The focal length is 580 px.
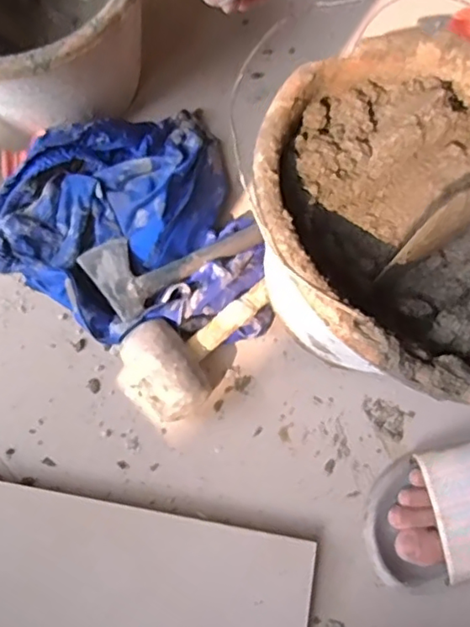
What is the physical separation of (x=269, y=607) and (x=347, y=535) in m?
0.097

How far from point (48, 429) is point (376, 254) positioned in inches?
13.83

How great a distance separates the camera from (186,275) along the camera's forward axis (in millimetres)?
594

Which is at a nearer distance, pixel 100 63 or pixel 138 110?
pixel 100 63

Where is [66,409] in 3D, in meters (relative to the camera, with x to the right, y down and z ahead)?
(-0.170, 0.096, 0.572)

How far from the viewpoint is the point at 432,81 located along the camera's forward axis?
463mm

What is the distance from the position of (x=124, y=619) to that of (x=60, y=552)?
0.079m

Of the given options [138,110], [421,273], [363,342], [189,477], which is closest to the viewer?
[363,342]

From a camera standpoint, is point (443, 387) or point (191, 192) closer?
point (443, 387)

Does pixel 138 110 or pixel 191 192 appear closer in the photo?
pixel 191 192

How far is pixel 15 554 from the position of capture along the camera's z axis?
0.505 meters

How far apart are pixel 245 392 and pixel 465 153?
0.290 metres

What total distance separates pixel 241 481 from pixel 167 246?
24.1cm

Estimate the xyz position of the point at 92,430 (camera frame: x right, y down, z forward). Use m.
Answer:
(-0.141, 0.116, 0.567)

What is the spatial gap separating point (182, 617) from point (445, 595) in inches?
9.07

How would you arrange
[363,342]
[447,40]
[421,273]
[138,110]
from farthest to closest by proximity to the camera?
[138,110], [421,273], [447,40], [363,342]

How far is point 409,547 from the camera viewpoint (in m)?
0.522

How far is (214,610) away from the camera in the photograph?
501mm

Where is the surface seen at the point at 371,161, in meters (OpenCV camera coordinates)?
(0.102, -0.115, 0.450)

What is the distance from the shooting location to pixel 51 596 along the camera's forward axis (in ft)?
1.640

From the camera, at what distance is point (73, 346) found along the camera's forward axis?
1.939 feet

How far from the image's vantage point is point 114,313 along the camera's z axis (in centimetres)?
58.2

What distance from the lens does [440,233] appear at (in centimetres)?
44.6
